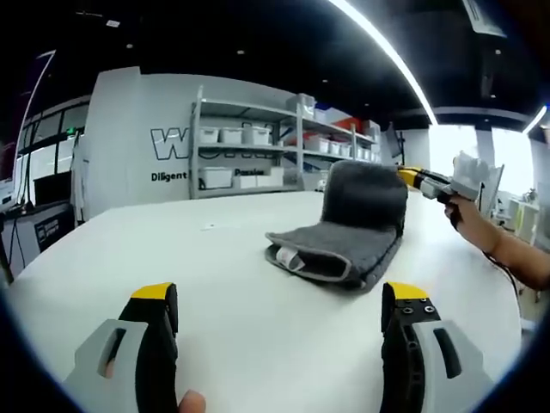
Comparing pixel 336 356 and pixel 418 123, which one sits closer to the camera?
pixel 336 356

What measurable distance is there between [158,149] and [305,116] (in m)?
2.279

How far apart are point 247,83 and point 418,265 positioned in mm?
3354

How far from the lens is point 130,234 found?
33.2cm

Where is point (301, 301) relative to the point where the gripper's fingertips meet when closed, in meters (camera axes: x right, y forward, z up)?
(0.026, 0.041, -0.046)

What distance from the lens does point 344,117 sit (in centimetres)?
409.1

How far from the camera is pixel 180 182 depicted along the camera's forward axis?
2.311 m

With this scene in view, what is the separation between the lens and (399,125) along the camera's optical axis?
14.904ft

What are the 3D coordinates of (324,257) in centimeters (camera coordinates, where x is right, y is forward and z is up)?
(5.6, 21.0, -6.3)

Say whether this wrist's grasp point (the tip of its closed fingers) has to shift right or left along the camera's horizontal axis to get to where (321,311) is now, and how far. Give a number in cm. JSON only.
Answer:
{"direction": "right", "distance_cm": 4.4}

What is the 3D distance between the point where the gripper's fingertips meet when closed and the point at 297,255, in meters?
0.113

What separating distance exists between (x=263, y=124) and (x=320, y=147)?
1056 millimetres

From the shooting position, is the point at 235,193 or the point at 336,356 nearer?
the point at 336,356

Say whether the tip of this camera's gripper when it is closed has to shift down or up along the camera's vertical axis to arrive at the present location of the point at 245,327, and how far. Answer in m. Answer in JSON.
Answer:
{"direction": "down", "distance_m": 0.053}

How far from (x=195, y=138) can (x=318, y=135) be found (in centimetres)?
269.1

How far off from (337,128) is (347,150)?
0.513 meters

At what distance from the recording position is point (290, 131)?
320.4cm

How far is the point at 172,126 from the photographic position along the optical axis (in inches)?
82.70

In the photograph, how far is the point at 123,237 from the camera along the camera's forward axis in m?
0.312

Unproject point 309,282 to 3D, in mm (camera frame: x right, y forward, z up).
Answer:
(38, 201, -91)

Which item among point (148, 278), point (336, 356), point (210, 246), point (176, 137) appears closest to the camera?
point (336, 356)

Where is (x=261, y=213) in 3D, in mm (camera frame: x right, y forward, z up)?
(-52, 581, -25)

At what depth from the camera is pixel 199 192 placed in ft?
6.740

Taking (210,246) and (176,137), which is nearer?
(210,246)

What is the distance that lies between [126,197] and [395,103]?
573.6 centimetres

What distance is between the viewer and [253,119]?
275.5 centimetres

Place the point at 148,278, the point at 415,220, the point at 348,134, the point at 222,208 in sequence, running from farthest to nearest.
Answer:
the point at 348,134
the point at 222,208
the point at 415,220
the point at 148,278
